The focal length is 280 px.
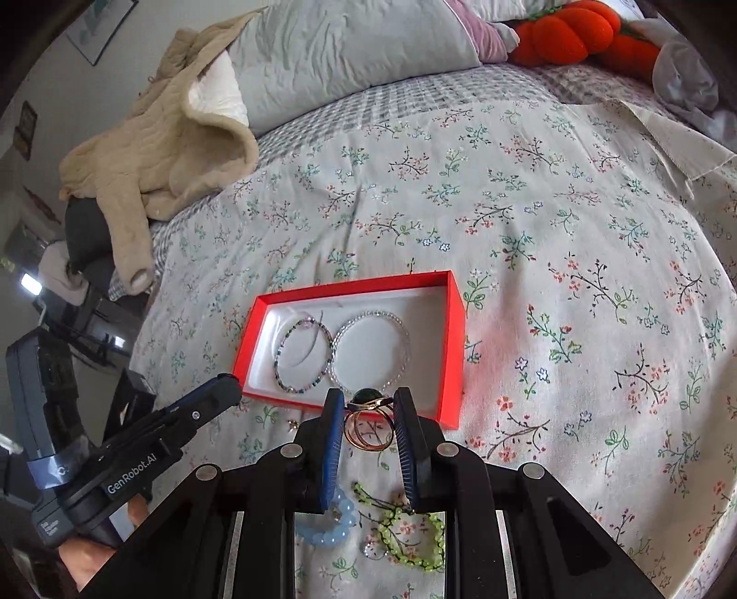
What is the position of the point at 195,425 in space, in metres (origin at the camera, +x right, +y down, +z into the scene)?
(-0.102, 0.059, 0.135)

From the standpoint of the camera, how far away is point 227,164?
18.47 inches

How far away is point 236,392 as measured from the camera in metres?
0.17

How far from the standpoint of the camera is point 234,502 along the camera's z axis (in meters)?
0.06

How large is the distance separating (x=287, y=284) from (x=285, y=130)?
493 mm

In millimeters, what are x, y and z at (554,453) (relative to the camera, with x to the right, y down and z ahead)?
(124, 86, 147)

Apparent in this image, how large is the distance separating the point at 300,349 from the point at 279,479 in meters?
0.17

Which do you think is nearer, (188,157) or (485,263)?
(485,263)

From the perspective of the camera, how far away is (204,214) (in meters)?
0.50

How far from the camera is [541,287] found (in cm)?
19.5

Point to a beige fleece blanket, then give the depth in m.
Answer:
(157, 152), 0.613 m

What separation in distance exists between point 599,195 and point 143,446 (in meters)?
0.41

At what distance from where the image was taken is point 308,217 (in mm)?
391

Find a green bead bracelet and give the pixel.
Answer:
(410, 530)

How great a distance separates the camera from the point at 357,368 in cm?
19.7

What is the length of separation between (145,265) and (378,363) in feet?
2.75

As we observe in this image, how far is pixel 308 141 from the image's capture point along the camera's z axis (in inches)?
16.32

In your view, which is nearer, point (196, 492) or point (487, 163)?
point (196, 492)

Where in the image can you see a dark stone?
(369, 417)

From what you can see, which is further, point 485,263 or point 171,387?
point 171,387
